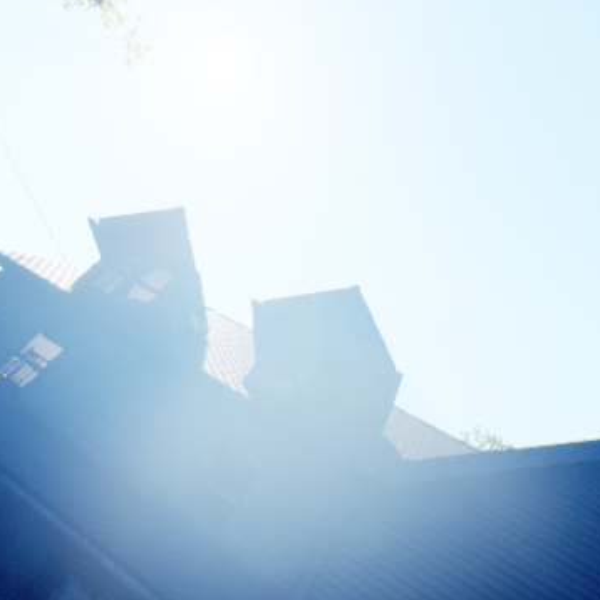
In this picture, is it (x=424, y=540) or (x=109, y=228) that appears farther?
(x=109, y=228)

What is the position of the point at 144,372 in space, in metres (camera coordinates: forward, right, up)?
(11.00, -3.27, -1.52)

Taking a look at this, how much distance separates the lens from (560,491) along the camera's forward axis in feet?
32.6

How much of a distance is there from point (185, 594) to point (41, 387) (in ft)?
17.4

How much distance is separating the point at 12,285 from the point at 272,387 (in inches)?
264

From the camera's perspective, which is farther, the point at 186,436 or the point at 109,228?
the point at 109,228

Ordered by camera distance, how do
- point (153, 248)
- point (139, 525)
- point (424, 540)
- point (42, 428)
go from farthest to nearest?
point (153, 248), point (42, 428), point (424, 540), point (139, 525)

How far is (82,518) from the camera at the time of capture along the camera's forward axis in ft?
26.5

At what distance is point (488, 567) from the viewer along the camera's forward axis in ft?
29.8

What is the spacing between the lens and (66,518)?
798cm

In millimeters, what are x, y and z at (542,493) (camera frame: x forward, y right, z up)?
(9895, 4192, -3391)

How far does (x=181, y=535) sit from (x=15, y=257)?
811cm

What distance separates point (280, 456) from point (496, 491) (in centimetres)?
385

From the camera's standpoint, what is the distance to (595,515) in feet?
31.8

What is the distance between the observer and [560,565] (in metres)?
9.17

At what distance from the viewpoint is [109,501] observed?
8812 millimetres

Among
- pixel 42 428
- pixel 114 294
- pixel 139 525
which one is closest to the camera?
pixel 139 525

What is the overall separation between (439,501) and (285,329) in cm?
463

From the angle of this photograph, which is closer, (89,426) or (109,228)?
(89,426)

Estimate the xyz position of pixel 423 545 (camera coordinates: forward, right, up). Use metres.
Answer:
(9.23, 1.99, -4.07)

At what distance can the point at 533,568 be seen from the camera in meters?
9.12

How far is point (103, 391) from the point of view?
10.7m

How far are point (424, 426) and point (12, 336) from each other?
11096 mm
